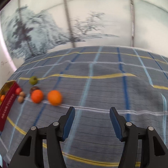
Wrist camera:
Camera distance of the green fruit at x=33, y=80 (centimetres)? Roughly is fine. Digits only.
27
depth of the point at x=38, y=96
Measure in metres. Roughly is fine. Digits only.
0.20
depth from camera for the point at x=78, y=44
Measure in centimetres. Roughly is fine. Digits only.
63
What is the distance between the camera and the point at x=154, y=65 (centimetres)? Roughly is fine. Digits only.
25
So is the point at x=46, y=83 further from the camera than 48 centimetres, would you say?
no
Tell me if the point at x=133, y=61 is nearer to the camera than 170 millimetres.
no
